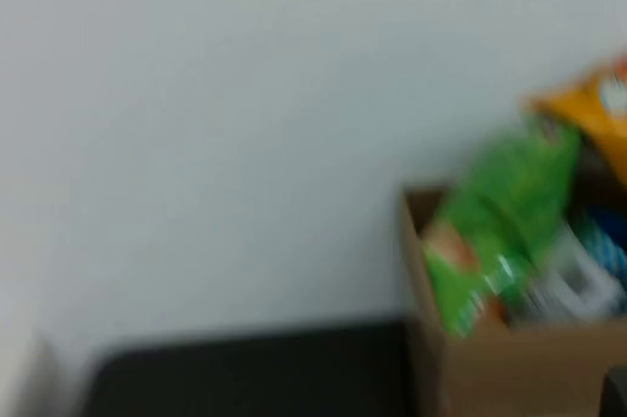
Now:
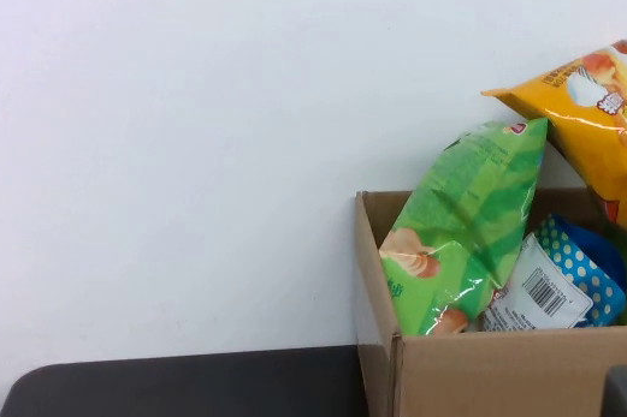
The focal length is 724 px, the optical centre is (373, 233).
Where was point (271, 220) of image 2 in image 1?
[318, 213]
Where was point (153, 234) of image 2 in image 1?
[211, 232]
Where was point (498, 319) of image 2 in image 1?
[536, 302]
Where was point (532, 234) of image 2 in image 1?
[567, 226]
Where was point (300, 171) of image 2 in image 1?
[343, 167]
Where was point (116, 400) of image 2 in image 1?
[188, 382]
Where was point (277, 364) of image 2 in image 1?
[331, 341]
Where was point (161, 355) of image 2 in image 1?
[225, 336]
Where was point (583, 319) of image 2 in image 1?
[616, 308]
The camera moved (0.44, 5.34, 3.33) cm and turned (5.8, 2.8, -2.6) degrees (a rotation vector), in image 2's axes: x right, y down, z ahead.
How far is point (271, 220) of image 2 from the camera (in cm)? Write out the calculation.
In image 1: (318, 213)
Lens distortion: small
Without the rotation = (318, 213) rotated by (-5.8, -2.8, 2.6) degrees = (281, 283)
Shift in y = 283 − 220 = 63 px
Pixels from centre = 283 − 233 = 50 px
Depth = (focal length × move down − pixels from centre × move ahead) ÷ shift = (724 × 5.34 − 50 × 3.33) ÷ 63 = (3866.16 − 166.5) ÷ 63 = 3699.66 ÷ 63 = 58.7 cm
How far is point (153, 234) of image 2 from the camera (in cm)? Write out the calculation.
In image 1: (211, 232)
Lens distortion: small
Without the rotation = (211, 232) rotated by (-5.8, -2.8, 2.6) degrees = (171, 298)
Shift in y = 298 − 234 = 64 px
Pixels from centre = 298 − 233 = 65 px
Depth = (focal length × move down − pixels from centre × move ahead) ÷ shift = (724 × 5.34 − 65 × 3.33) ÷ 64 = (3866.16 − 216.45) ÷ 64 = 3649.71 ÷ 64 = 57.0 cm
